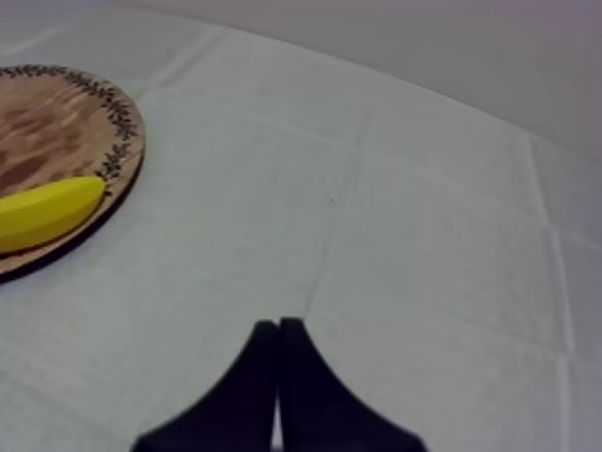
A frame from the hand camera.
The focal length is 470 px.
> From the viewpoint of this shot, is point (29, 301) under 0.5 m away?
yes
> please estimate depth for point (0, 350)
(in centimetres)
23.7 cm
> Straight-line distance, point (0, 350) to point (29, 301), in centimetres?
4.0 cm
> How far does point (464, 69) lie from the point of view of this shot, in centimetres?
57.7 cm
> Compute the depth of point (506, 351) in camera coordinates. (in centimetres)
33.2 cm
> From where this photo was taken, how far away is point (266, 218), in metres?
0.370 m
